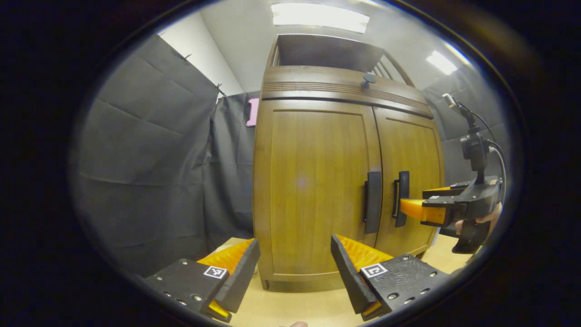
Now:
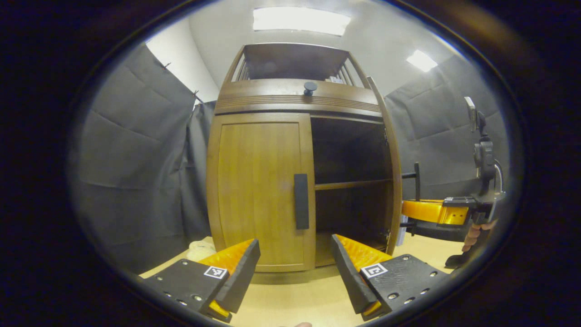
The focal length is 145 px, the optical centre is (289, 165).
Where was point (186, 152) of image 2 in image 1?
[210, 147]
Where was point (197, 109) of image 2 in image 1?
[220, 102]
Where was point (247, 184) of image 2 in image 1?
[292, 173]
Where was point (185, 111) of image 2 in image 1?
[208, 104]
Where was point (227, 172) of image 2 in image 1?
[277, 164]
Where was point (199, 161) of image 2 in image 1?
[224, 152]
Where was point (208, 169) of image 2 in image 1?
[261, 161]
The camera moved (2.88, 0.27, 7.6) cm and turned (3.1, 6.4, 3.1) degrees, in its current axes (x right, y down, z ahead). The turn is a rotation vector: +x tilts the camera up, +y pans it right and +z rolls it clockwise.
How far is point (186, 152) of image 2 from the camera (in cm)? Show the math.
Match in image 1: (210, 147)
Lens distortion: too large to triangulate
Depth ≈ 85.0 cm
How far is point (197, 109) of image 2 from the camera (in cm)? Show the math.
Match in image 1: (220, 102)
Lens distortion: too large to triangulate
Depth ≈ 98.1 cm
